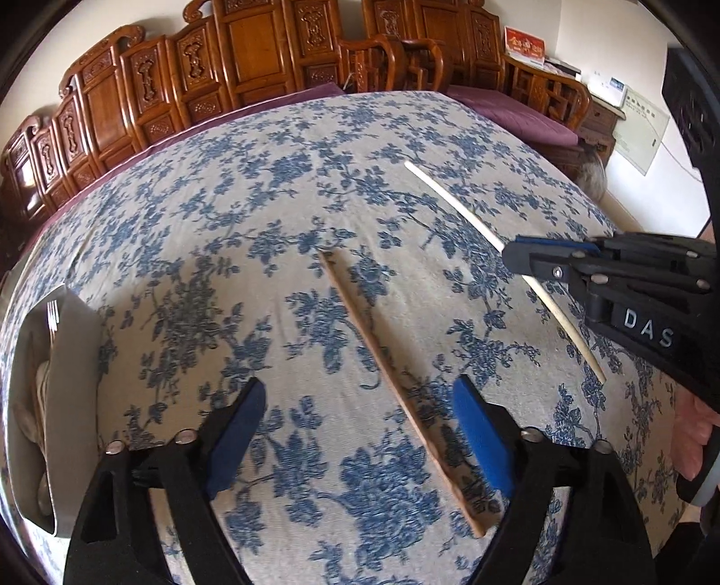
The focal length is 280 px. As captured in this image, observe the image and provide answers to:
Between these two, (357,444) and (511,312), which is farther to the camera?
(511,312)

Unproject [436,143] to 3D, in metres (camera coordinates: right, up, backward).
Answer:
(0.097, 0.206, -0.297)

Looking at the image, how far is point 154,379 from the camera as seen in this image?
0.15 m

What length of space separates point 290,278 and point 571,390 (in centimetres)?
20.5

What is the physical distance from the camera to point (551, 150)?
65.1 centimetres

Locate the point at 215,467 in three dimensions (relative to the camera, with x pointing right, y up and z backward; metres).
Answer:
(-0.041, -0.046, -0.061)

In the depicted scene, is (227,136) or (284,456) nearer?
(284,456)

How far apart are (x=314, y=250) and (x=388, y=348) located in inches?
3.67

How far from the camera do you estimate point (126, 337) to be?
0.544ft

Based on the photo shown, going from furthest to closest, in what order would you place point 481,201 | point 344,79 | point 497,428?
point 344,79
point 481,201
point 497,428

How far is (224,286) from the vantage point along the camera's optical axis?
0.613ft

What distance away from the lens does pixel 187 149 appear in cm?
35.5

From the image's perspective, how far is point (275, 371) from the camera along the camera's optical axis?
0.500 ft

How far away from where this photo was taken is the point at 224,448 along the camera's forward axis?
0.225 feet

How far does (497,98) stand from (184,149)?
1.11 m

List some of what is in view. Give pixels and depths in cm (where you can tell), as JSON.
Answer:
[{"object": "pale chopstick", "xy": [470, 217]}, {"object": "grey metal tray", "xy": [72, 405]}, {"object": "darker wooden chopstick", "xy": [392, 374], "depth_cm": 14.8}]

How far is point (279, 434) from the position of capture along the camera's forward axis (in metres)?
0.13

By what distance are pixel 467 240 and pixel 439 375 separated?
0.11 meters
